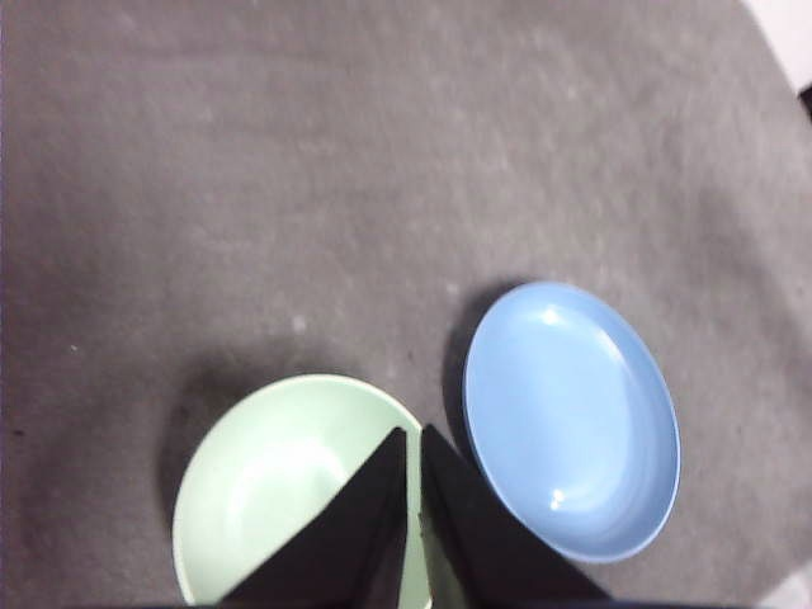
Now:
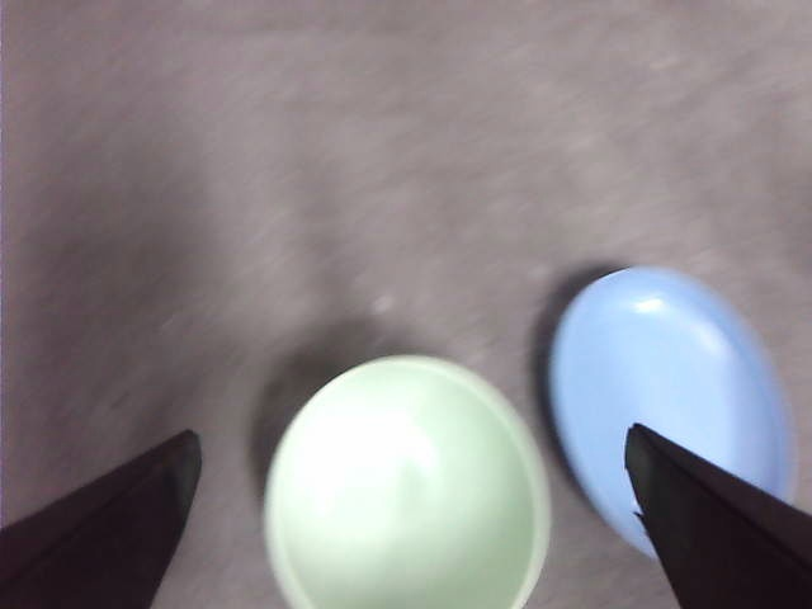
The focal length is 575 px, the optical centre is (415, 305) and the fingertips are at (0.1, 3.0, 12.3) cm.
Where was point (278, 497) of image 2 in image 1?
[186, 522]
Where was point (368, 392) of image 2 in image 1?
[279, 411]
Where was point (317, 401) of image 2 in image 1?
[226, 421]
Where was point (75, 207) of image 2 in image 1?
out of view
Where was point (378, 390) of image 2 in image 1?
[289, 408]
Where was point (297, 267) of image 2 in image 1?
[211, 287]
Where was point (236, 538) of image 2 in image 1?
[145, 569]
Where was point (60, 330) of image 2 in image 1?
out of view
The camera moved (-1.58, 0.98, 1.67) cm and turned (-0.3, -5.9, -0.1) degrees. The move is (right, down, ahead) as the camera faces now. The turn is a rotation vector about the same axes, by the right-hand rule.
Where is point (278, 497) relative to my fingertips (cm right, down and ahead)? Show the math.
In image 1: (186, 522)
Lens distortion: small
With the camera's turn undone = (186, 522) rotated by (0.3, 5.9, 0.1) degrees = (252, 511)
Parallax in x = 252 − 278 = -26 px
Pixels from centre = 252 − 415 = -163 px
Depth = (focal length × move right − pixels from centre × move ahead) ÷ parallax = (575 × (-1.58) − (-163) × 1.67) ÷ (-26) = (-908.5 − (-272.21)) ÷ (-26) = -636.29 ÷ (-26) = 24.5 cm
Right of the camera = (x − centre x) × depth ÷ focal length = (278 − 415) × 24.5 ÷ 575 = -5.8 cm
Down from the camera = (y − centre y) × depth ÷ focal length = (497 − 305) × 24.5 ÷ 575 = 8.2 cm
Offset = (right, down, depth) − fingertips = (-5.8, 8.2, 24.5) − (0.1, 3.0, 12.3) = (-5.9, 5.2, 12.2) cm
If I closed now, would that point be between the fingertips? no
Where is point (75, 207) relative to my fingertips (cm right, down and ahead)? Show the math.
In image 1: out of view, so can't triangulate
Depth ≈ 30.3 cm
Right of the camera = (x − centre x) × depth ÷ focal length = (75 − 415) × 30.3 ÷ 575 = -17.9 cm
Down from the camera = (y − centre y) × depth ÷ focal length = (207 − 305) × 30.3 ÷ 575 = -5.2 cm
Offset = (right, down, depth) − fingertips = (-17.9, -5.2, 30.3) − (0.1, 3.0, 12.3) = (-18.0, -8.2, 18.0) cm
If I closed now, would that point be between the fingertips? no
